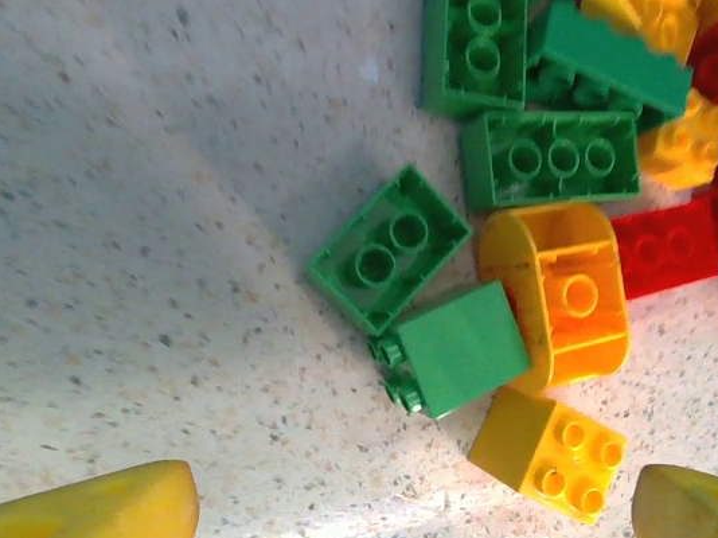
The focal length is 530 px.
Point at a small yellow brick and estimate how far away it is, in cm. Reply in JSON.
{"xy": [547, 451], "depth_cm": 16.6}
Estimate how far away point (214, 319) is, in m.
0.171
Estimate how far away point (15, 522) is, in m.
0.070
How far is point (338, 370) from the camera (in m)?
0.183
